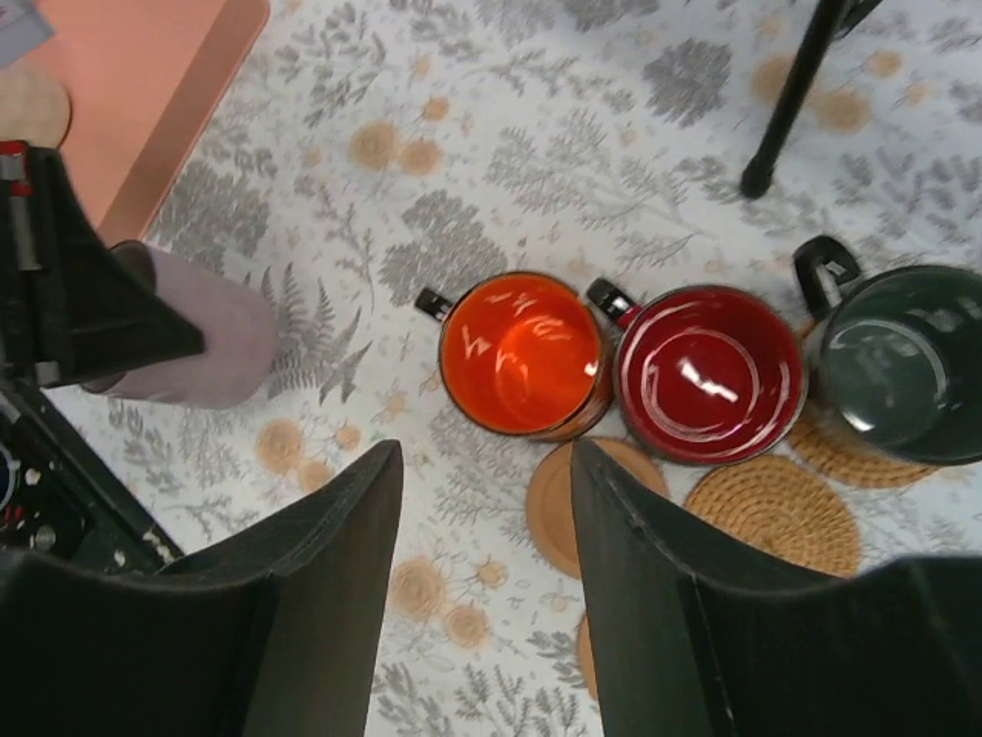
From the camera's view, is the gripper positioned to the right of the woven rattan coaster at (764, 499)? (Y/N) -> N
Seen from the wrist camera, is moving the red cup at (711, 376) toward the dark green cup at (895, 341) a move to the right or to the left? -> right
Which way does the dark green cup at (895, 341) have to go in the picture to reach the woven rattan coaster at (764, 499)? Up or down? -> down
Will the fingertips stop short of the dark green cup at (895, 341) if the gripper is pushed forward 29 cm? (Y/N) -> N
